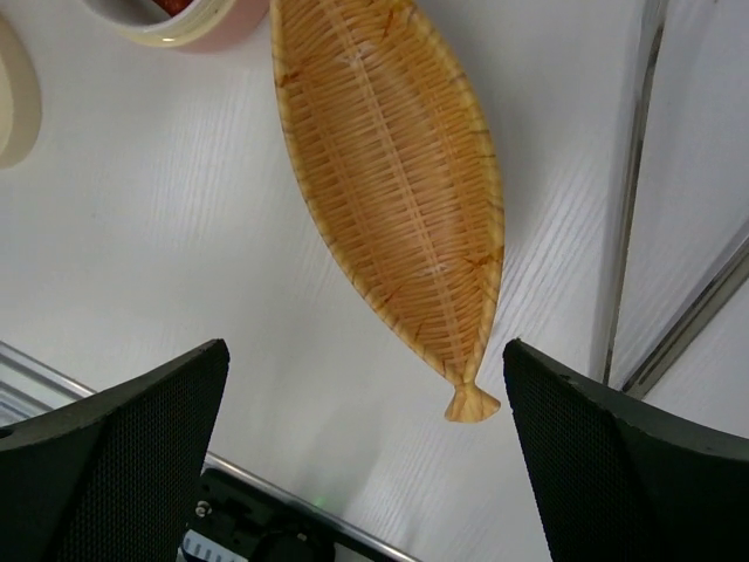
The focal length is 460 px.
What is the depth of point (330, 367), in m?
0.33
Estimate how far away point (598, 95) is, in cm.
23.8
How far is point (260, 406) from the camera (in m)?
0.36
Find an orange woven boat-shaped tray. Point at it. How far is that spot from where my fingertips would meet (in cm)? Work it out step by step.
Where the fingertips would meet: at (363, 347), depth ≈ 14.9 cm
Orange woven boat-shaped tray: at (389, 141), depth ≈ 26.5 cm
Forward = object depth - fingertip depth = 26.5 - 14.9 = 11.6 cm
Right of the fingertips ≈ 1.2 cm
Down from the fingertips ≈ -10.3 cm
Total distance = √(forward² + right² + down²) = √(11.6² + 1.2² + (-10.3)²) = 15.6 cm
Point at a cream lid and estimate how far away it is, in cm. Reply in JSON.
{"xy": [19, 87], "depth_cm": 30.6}
